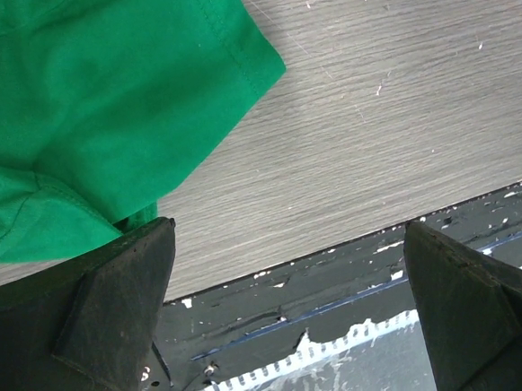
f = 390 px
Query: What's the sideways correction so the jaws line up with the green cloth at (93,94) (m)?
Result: left 0.092 m
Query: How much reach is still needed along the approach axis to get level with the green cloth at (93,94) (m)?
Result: 0.064 m
